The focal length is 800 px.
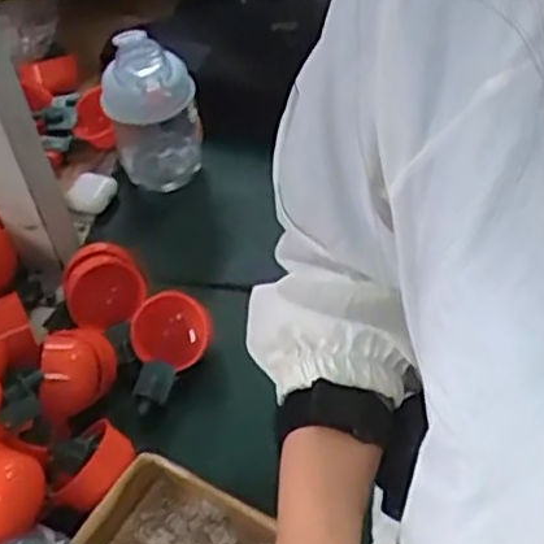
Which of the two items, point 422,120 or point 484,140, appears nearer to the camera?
point 484,140

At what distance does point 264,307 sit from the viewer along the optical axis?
0.428m

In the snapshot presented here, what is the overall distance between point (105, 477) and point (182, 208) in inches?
11.76

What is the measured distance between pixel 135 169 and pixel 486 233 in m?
0.598

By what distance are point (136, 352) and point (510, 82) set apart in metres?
0.482

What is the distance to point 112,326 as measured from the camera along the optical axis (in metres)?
0.673

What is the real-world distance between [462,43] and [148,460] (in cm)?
40.9

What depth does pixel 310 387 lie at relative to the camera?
0.402 m

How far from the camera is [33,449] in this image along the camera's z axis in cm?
58.0

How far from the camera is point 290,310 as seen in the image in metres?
0.415

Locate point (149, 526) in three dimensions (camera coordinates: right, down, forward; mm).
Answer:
(-87, 181, 580)

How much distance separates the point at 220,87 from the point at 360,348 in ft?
1.578

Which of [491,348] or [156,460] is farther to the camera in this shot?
[156,460]

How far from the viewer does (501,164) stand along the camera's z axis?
254mm

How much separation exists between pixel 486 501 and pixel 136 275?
0.433 m

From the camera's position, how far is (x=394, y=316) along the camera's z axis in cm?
40.9

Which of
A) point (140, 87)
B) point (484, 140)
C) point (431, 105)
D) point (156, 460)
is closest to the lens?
point (484, 140)

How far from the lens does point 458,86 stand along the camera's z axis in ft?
0.892

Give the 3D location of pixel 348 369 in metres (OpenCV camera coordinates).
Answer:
(0.039, 0.049, 0.408)

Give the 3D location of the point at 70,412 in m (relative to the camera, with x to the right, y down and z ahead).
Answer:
(-0.150, 0.104, 0.606)

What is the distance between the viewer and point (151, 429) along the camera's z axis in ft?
2.105

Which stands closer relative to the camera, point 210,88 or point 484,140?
point 484,140

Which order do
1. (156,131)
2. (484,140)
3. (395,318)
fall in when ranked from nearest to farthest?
(484,140) < (395,318) < (156,131)
